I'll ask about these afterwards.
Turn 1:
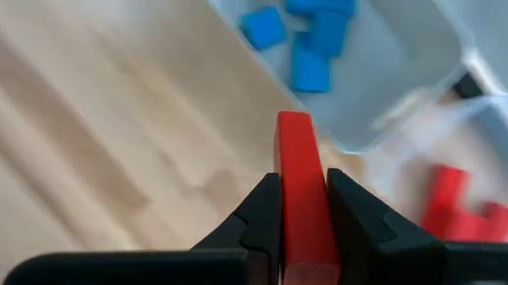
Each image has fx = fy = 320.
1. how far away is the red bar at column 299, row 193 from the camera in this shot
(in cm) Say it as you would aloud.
Nine centimetres.
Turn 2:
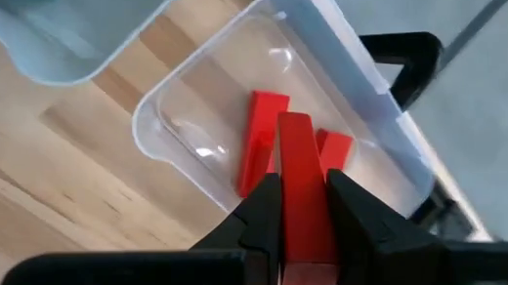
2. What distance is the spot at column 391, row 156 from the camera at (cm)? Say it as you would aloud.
Thirty-three centimetres.
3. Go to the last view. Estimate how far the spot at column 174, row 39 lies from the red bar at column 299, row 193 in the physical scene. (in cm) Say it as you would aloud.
Nineteen centimetres.
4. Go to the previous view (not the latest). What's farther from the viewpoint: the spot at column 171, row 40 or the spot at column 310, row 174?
The spot at column 171, row 40.
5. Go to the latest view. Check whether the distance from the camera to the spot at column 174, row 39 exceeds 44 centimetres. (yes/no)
No.
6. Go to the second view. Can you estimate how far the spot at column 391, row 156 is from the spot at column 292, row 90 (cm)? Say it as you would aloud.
Fourteen centimetres.
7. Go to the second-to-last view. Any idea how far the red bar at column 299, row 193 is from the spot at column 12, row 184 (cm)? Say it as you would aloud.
Thirty-five centimetres.
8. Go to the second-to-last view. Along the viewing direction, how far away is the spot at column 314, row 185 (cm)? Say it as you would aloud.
Ten centimetres.
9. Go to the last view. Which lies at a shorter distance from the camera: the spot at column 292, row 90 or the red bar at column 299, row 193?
The red bar at column 299, row 193.
